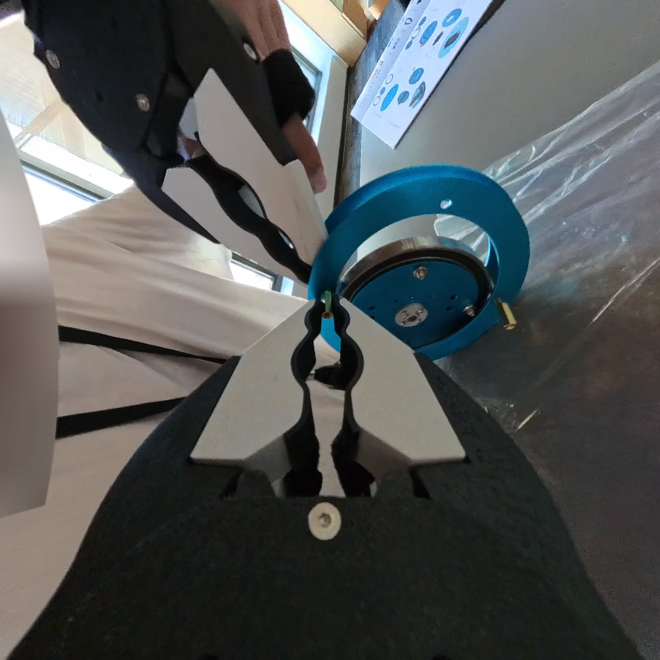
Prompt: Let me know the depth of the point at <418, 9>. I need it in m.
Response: 0.445 m

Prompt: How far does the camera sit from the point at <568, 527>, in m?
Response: 0.120 m

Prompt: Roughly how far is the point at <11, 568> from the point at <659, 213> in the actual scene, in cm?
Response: 37.2 cm

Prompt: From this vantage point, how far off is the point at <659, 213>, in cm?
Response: 12.9 cm

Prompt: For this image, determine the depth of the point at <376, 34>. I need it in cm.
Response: 326.9 cm

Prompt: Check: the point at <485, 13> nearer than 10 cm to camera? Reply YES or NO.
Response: NO

